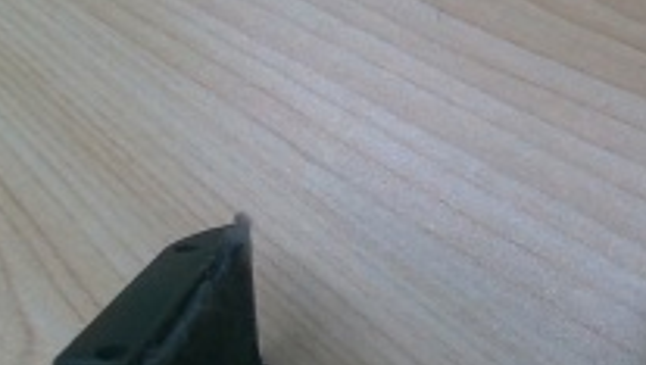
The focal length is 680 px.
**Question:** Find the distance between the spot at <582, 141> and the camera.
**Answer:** 12.5 cm

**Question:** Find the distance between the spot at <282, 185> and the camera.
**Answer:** 12.6 cm

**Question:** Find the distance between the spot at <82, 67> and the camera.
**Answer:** 14.5 cm

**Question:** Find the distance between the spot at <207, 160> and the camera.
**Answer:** 13.0 cm

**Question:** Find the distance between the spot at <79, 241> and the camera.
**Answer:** 12.3 cm

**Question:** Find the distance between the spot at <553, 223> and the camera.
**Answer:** 11.6 cm

